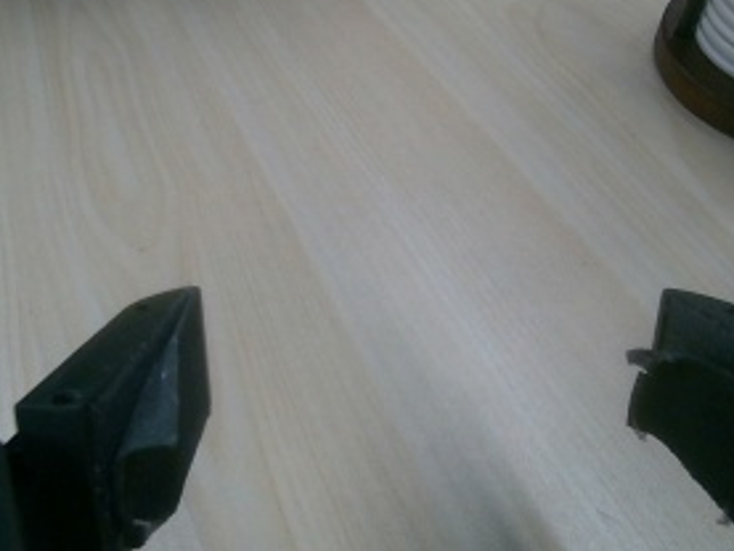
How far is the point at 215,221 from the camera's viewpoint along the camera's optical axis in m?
0.203

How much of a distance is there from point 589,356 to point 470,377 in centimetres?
3.5

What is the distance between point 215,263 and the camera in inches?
7.58

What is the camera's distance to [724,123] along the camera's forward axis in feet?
0.673

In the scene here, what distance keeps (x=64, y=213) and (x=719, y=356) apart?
0.210m

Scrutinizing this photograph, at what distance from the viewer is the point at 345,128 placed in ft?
0.738

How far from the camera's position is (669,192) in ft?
0.637

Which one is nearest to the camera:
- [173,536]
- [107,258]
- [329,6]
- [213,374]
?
[173,536]

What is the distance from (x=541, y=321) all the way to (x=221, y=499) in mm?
102

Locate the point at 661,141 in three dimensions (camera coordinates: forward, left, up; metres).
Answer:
(0.208, -0.107, 0.049)

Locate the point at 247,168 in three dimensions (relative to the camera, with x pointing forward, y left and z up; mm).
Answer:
(217, 45, 40)

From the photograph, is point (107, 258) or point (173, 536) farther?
point (107, 258)

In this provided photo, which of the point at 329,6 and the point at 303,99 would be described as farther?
the point at 329,6

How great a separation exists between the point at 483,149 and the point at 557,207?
0.037 meters

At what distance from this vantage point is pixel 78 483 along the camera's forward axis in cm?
6.4

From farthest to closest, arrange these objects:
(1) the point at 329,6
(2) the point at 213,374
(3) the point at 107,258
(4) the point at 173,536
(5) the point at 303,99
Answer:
(1) the point at 329,6 > (5) the point at 303,99 > (3) the point at 107,258 > (2) the point at 213,374 > (4) the point at 173,536

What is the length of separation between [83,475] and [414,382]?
0.109 metres

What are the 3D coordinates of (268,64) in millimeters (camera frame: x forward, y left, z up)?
(251, 43, 92)

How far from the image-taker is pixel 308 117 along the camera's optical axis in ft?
0.754

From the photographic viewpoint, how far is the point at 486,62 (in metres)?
0.241

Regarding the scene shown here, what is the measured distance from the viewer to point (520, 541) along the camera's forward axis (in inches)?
5.40

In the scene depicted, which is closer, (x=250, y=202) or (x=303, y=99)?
(x=250, y=202)

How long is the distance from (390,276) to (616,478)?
0.279 ft
